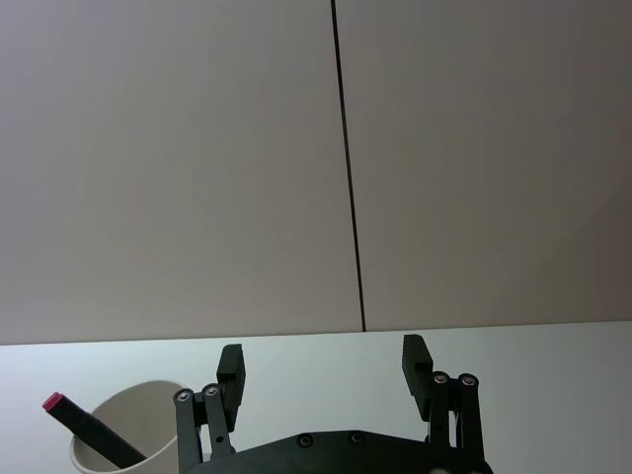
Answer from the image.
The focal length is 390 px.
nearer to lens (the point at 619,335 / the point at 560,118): The point at 560,118
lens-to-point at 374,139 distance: 43.4 cm
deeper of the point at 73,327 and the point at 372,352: The point at 73,327
